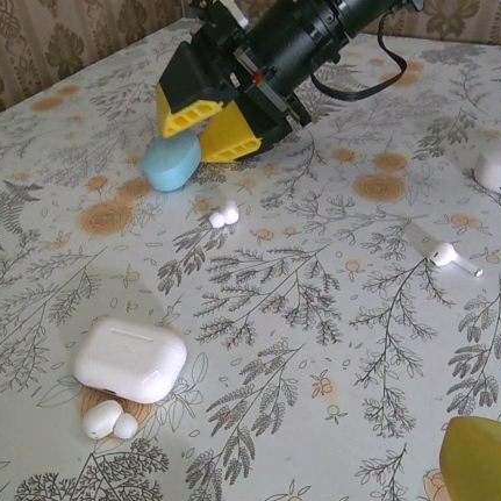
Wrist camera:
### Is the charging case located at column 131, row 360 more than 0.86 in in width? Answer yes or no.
Yes

